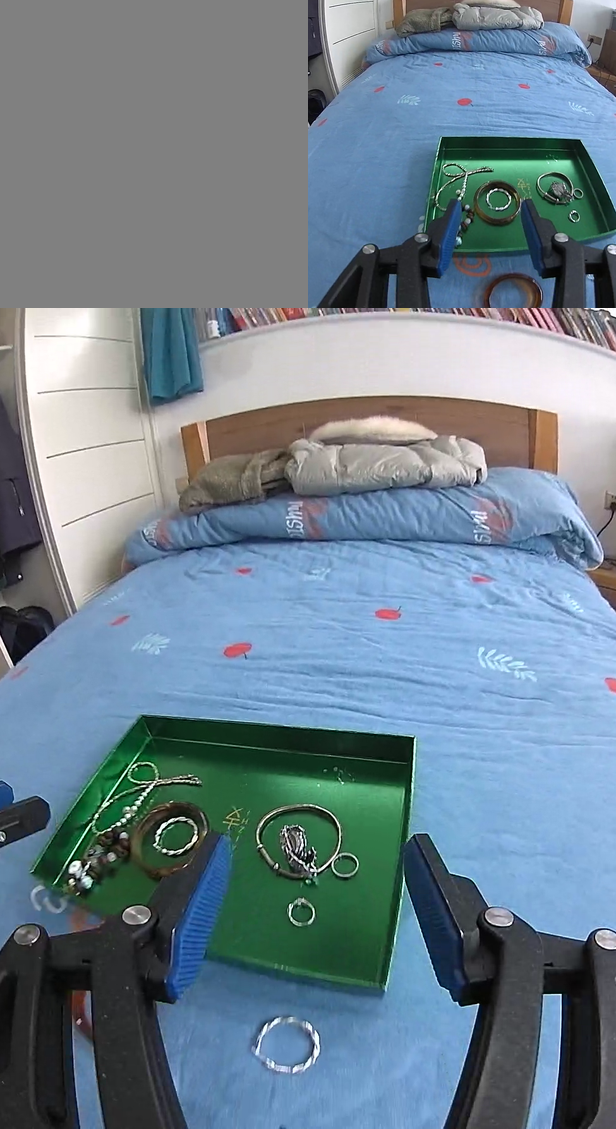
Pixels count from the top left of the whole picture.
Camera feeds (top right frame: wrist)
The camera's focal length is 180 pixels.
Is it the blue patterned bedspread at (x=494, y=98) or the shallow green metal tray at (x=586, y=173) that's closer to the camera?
the shallow green metal tray
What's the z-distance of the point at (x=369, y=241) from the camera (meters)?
0.240m
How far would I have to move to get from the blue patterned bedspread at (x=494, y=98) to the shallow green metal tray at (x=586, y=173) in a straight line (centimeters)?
34.8cm
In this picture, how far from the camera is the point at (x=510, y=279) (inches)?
7.6in
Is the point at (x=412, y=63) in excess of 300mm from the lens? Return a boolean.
true
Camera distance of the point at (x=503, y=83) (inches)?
24.4in
